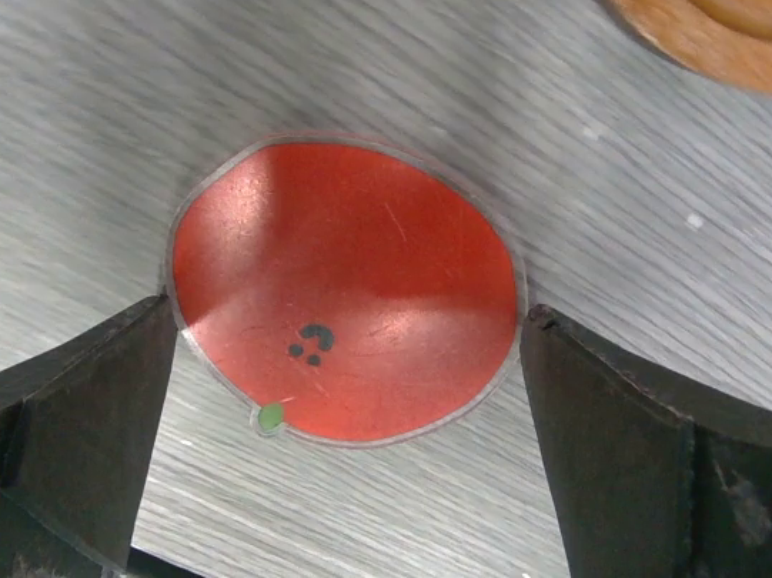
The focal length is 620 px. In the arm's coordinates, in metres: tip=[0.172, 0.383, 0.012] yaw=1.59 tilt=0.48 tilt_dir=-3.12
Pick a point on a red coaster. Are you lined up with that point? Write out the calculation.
Red coaster: pixel (347, 291)
Going straight down, the gripper lands at: (346, 317)
Offset right in the picture ~ 0.000 m
Offset up in the picture ~ 0.009 m
Picture right, in the arm's axes = (cos(yaw), sin(yaw)) = (cos(1.59), sin(1.59)) = (-0.019, 1.000)
Picture up, in the arm's axes = (-sin(yaw), cos(yaw)) = (-1.000, -0.019)
Move = offset right * picture right + offset up * picture up = 0.000 * (-0.019, 1.000) + 0.009 * (-1.000, -0.019) = (-0.009, 0.000) m
Target = tip + move = (0.172, 0.383) + (-0.009, 0.000) = (0.163, 0.383) m
Distance to move = sqrt((-0.009)**2 + 0.000**2) = 0.009 m
Lined up (within 0.02 m)? 0.009 < 0.02, so yes
